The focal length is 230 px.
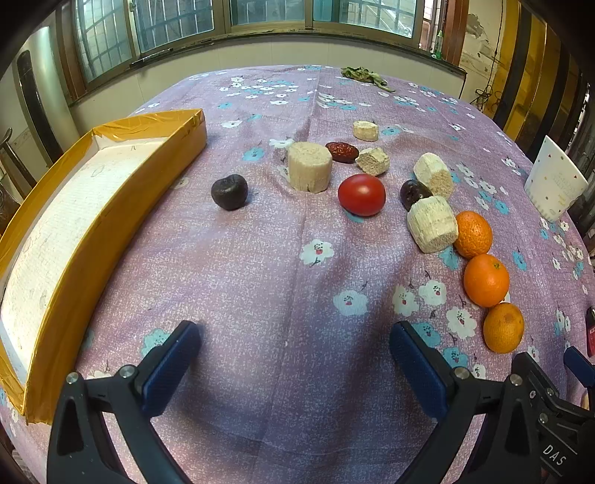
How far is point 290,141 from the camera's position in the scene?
0.616 ft

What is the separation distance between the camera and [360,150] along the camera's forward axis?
0.650ft

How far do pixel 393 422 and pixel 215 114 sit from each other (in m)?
0.372

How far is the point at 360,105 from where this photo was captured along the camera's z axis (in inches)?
11.09

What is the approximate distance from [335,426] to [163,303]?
0.114 m

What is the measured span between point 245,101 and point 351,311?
1.103 feet

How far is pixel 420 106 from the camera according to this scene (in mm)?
320

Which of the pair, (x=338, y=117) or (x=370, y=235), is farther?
(x=338, y=117)

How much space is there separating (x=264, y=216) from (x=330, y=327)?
8.5 cm

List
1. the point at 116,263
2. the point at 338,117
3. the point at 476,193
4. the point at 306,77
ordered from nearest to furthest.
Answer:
the point at 116,263, the point at 476,193, the point at 338,117, the point at 306,77

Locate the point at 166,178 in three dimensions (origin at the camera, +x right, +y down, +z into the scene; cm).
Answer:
(-10.8, -6.6, 16.4)

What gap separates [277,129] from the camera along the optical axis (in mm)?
218

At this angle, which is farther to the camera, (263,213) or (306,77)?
(306,77)

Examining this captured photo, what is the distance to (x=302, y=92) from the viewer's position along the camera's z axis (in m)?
0.314

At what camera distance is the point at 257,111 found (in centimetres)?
26.2

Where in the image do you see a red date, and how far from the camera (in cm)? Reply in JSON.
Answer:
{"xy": [341, 151], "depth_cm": 17.8}

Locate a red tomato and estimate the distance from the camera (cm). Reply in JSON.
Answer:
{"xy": [362, 195], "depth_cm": 13.8}

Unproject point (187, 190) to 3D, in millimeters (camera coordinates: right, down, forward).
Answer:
(-90, -56, 173)

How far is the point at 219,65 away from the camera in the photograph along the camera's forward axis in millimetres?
870

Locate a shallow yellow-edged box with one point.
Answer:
(67,223)
